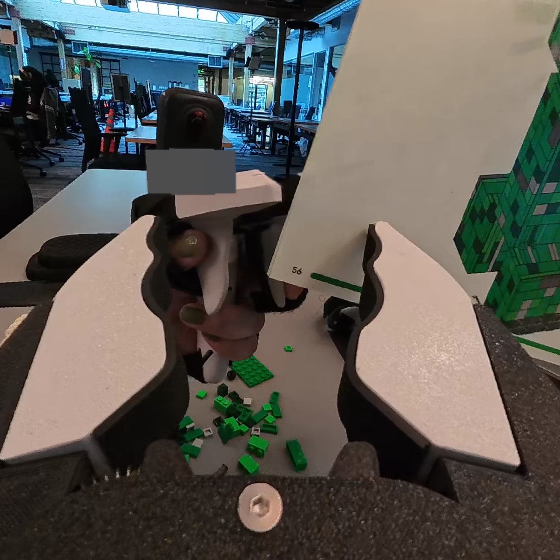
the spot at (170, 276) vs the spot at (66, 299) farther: the spot at (170, 276)
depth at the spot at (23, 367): 72 millimeters
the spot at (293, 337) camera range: 501 millimeters
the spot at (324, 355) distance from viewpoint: 475 millimeters
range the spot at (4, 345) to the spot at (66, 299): 15 millimeters
